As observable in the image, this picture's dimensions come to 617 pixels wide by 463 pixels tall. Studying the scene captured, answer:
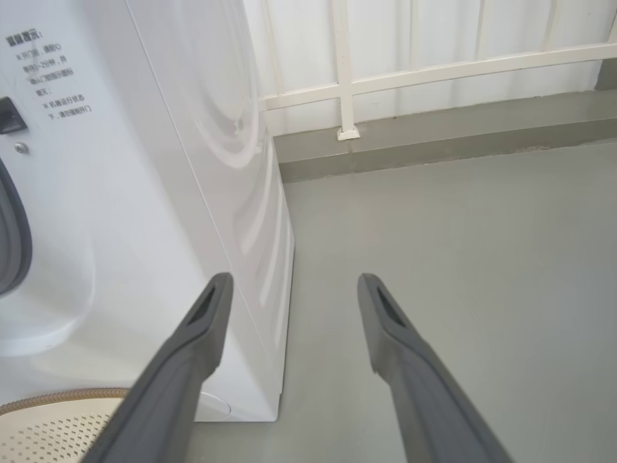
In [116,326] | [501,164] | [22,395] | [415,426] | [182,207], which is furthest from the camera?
[501,164]

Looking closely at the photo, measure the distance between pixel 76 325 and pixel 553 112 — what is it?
118.0 centimetres

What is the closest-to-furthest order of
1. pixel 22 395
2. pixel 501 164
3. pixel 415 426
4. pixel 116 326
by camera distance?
1. pixel 415 426
2. pixel 116 326
3. pixel 22 395
4. pixel 501 164

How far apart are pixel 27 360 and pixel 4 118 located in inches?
11.82

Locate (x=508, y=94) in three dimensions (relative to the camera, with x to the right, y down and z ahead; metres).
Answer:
(0.633, -0.434, 1.035)

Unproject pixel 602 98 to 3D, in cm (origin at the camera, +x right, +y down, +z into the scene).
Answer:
(84.8, -38.4, 93.8)

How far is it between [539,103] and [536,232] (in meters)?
0.556

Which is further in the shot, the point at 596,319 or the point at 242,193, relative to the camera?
the point at 596,319

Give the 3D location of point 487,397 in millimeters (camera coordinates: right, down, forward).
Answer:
(232, 216, 423)

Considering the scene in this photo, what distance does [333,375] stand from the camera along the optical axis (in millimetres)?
475

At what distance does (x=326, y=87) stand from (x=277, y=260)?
61.1 centimetres

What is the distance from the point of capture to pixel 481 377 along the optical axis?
0.444m

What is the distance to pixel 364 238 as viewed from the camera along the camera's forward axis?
70.7 centimetres

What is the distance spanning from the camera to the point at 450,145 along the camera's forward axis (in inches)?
34.84

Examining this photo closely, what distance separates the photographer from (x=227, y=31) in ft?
1.175

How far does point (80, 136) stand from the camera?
0.173m

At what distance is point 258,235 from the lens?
408mm

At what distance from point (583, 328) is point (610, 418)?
0.428ft

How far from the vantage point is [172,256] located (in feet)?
0.752

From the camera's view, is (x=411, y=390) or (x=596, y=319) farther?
(x=596, y=319)

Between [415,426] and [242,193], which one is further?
[242,193]

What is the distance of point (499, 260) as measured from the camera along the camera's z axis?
602mm

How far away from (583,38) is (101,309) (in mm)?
1290
